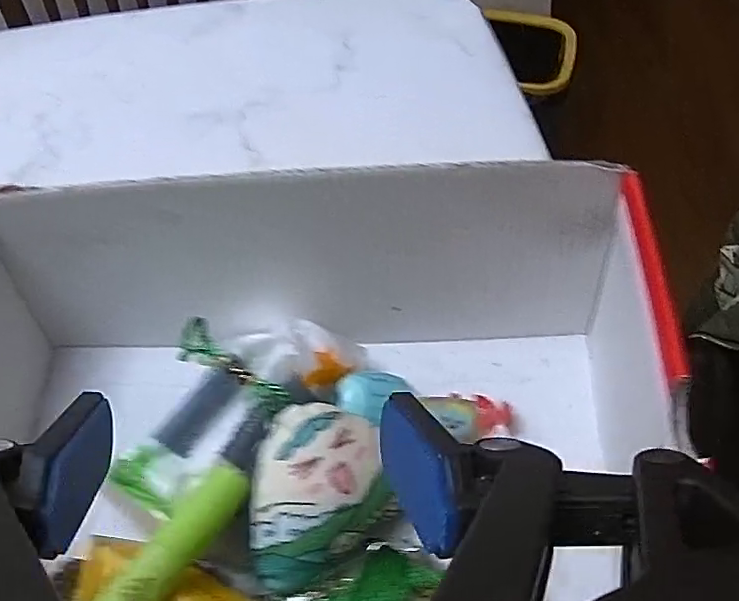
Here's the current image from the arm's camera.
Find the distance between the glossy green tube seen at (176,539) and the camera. 24.5 cm
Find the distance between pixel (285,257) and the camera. 31.5 cm
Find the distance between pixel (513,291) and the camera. 32.8 cm
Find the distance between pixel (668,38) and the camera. 174.3 cm
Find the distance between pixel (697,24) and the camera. 177.9 cm
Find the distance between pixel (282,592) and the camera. 26.4 cm
